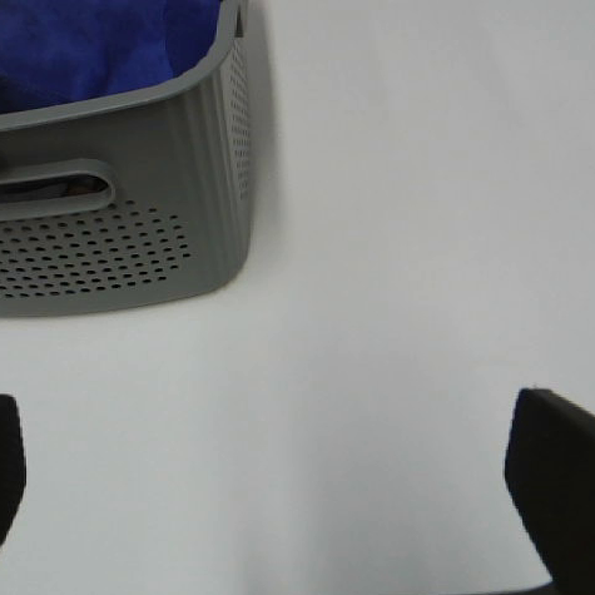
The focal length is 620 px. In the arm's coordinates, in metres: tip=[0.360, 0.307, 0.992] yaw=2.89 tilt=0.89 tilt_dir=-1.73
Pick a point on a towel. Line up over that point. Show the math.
Towel: at (69, 43)
Going straight down, the gripper lands at: (308, 563)
Offset right in the image ≈ -0.165 m
Offset up in the image ≈ 0.349 m
Image right, in the arm's axes = (cos(yaw), sin(yaw)) = (cos(2.89), sin(2.89)) = (-0.969, 0.249)
Image up, in the arm's axes = (-sin(yaw), cos(yaw)) = (-0.249, -0.969)
Move = offset right · image right + offset up · image up = -0.165 · (-0.969, 0.249) + 0.349 · (-0.249, -0.969) = (0.073, -0.379) m
New position = tip + move = (0.360, 0.307) + (0.073, -0.379) = (0.433, -0.072) m
Distance to move = √(0.073² + (-0.379)²) = 0.386 m
Lined up already (within 0.02 m)? 0.386 ≥ 0.02, so no
